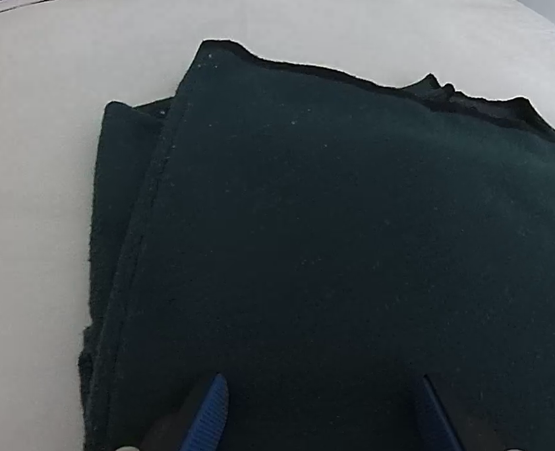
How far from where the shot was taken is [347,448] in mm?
104

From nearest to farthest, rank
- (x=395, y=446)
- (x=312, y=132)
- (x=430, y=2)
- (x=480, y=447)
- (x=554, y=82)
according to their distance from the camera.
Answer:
(x=480, y=447)
(x=395, y=446)
(x=312, y=132)
(x=554, y=82)
(x=430, y=2)

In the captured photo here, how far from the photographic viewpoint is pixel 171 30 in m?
0.34

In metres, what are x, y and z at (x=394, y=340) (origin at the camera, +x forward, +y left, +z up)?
(0.128, -0.039, -0.038)

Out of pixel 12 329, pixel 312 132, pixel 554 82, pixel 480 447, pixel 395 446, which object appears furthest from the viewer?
pixel 554 82

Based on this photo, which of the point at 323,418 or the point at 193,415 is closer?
the point at 193,415

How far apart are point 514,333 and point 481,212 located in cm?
6.4

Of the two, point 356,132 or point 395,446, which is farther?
point 356,132

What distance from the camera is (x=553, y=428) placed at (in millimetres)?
110

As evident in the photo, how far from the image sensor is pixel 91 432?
96mm

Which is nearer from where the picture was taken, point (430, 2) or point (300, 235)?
point (300, 235)

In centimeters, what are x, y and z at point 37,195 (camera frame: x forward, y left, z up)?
(17.5, 11.7, 1.8)

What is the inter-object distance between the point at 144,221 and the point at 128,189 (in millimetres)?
25

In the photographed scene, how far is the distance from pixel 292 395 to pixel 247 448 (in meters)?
0.02

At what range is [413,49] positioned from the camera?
37.8 centimetres

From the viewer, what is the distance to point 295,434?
0.11 meters

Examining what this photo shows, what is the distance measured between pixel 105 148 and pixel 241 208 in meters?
0.08

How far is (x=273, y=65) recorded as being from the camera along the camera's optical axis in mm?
245

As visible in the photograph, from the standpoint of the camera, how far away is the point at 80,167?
0.626ft

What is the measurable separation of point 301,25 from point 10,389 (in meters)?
0.39

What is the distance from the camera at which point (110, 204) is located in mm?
157

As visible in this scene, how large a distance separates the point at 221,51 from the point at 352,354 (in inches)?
7.96

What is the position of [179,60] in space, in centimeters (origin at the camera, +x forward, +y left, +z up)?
(28.7, 7.6, 12.6)
